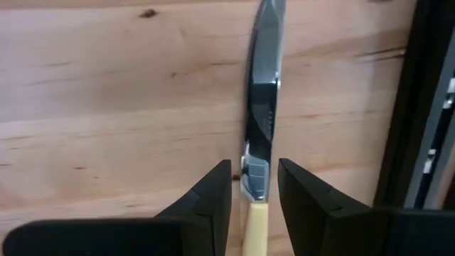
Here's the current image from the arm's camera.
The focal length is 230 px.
1. Are the gripper and the knife at column 266, row 49 aligned to within 3 cm?
No.
2. How far should the end effector advance along its axis to be level with the knife at column 266, row 49 (centimetres)? Use a full sentence.
Ignoring sideways offset, the knife at column 266, row 49 is ahead of the fingertips along the approach axis by 1.1 cm.
